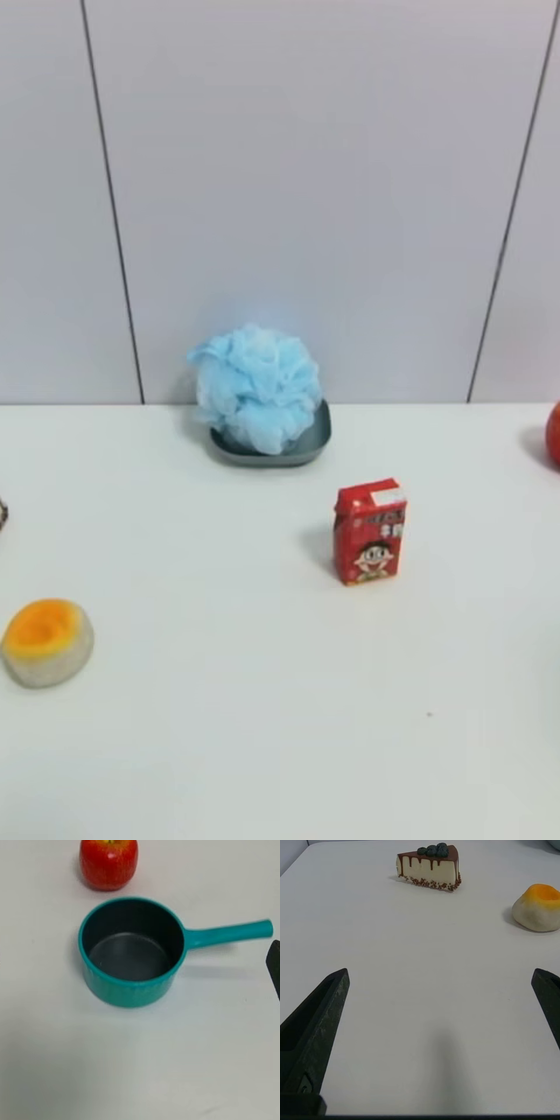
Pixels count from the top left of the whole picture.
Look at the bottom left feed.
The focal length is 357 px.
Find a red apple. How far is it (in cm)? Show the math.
Pixel: (108, 857)
Endpoints: (79, 858), (137, 858)
Size in the image = 137 - 79 = 58 px
True size ≈ 7.5 cm
Depth = focal length · true size / size in the image = 357 · 7.5 / 58 = 46.2 cm
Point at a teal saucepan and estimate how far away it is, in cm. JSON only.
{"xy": [133, 952], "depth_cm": 43.5}
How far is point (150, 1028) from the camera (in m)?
0.385
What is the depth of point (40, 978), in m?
0.417
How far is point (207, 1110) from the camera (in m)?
0.340
